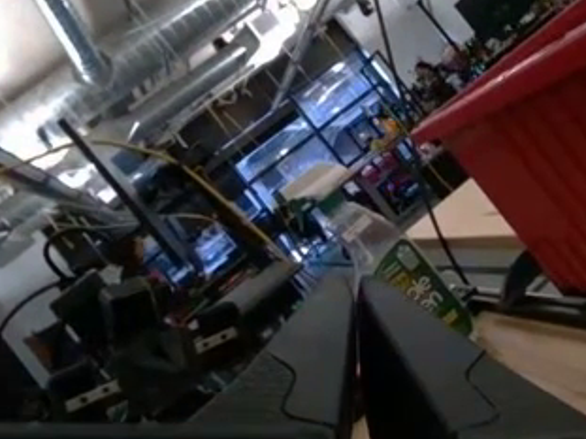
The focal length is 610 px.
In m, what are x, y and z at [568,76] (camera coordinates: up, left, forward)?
(0.082, -0.158, 0.345)

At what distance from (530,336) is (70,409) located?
0.45 m

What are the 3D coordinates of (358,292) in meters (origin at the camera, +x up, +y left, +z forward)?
(-0.012, -0.011, 0.101)

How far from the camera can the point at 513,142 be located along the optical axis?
0.47m

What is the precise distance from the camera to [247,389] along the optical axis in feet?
0.21

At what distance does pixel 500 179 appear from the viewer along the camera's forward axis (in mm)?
529

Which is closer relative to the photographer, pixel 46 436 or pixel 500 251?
pixel 46 436

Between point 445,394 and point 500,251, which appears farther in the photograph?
point 500,251

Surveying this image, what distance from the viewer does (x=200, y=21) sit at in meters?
5.27

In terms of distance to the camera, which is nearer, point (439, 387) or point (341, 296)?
point (439, 387)

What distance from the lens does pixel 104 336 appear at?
0.65m

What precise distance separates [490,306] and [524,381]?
0.71m

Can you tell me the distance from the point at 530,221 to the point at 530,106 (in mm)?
153

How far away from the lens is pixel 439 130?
0.52 metres

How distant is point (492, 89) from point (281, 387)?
1.265 ft

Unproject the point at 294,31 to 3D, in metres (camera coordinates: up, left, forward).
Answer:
(1.908, -0.019, 6.093)

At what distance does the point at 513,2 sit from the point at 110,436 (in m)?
4.71

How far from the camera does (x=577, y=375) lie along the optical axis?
512 millimetres

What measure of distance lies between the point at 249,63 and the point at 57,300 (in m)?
5.75

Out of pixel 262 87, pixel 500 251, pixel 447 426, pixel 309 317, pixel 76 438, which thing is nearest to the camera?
pixel 76 438

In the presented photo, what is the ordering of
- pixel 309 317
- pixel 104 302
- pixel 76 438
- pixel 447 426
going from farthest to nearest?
pixel 104 302, pixel 309 317, pixel 447 426, pixel 76 438

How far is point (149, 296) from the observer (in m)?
0.62

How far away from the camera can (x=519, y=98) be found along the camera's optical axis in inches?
15.60
